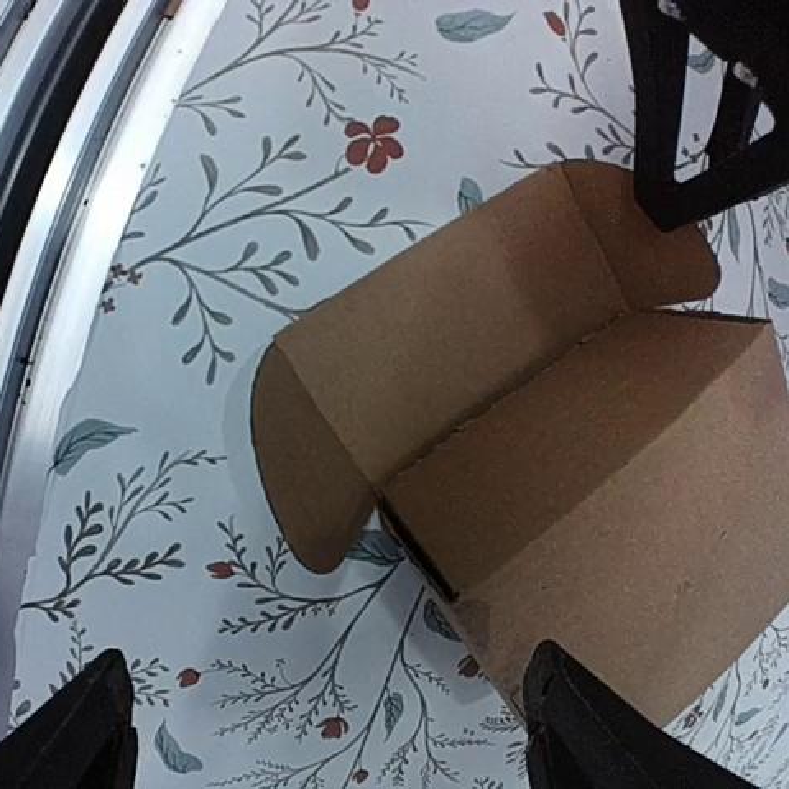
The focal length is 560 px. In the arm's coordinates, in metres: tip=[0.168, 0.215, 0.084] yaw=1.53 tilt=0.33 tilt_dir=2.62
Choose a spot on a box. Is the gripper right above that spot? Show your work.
Box: pixel (576, 451)
Going straight down, the gripper lands at: (287, 533)
Gap right in the picture: about 0.065 m
Gap up in the picture: about 0.033 m
Picture right, in the arm's axes = (cos(yaw), sin(yaw)) = (cos(1.53), sin(1.53)) = (0.041, 0.999)
Picture up, in the arm's axes = (-sin(yaw), cos(yaw)) = (-0.999, 0.041)
Move = gap right * picture right + gap up * picture up = 0.065 * (0.041, 0.999) + 0.033 * (-0.999, 0.041) = (-0.030, 0.066) m
New position = tip + move = (0.168, 0.215) + (-0.030, 0.066) = (0.138, 0.281) m
Length of the move = sqrt((-0.030)^2 + 0.066^2) = 0.072 m
Lined up (within 0.02 m)? 0.072 >= 0.02, so no
